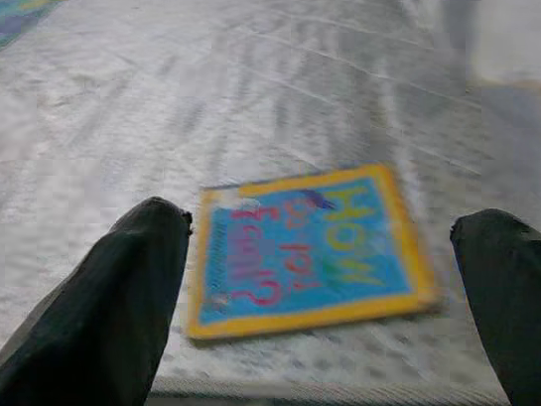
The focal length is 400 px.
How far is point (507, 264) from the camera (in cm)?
7.8
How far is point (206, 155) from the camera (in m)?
0.474
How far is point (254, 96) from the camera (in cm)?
55.3
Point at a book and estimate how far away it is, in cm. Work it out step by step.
Pixel: (318, 249)
Edges: (195, 268), (415, 234)
Size in pixels = √((415 − 195)² + (268 − 234)²) = 223 px
Actual size ≈ 18.9 cm
Depth = focal length × actual size / size in pixels = 400 × 18.9 / 223 = 33.9 cm
